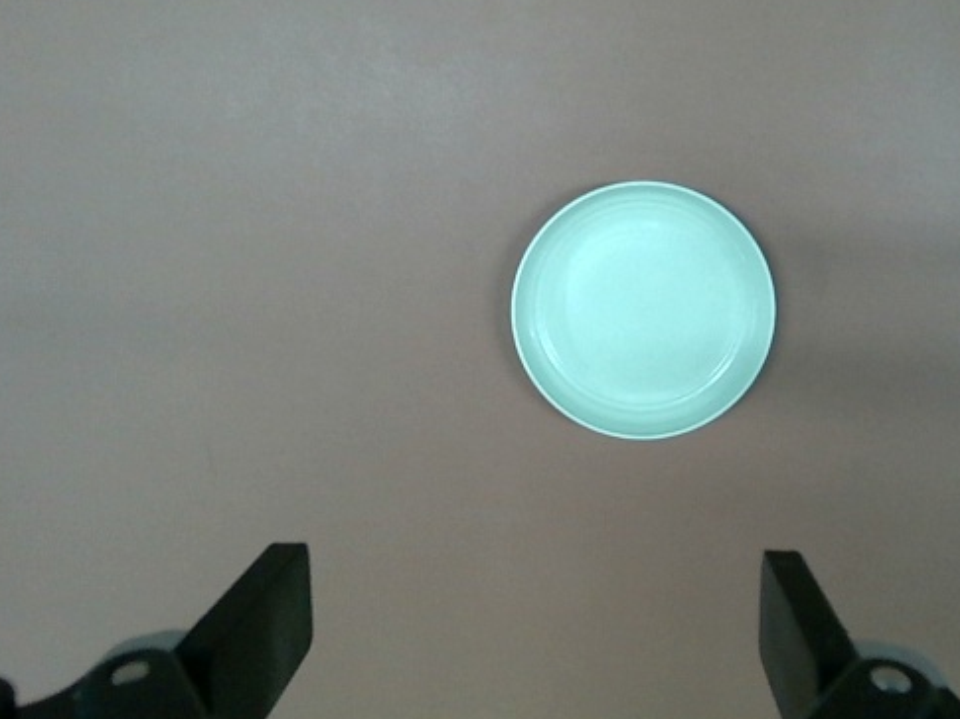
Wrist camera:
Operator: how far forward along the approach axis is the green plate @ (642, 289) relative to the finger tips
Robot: 43.9 cm
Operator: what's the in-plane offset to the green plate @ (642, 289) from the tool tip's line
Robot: 5.5 cm to the right, 3.1 cm up
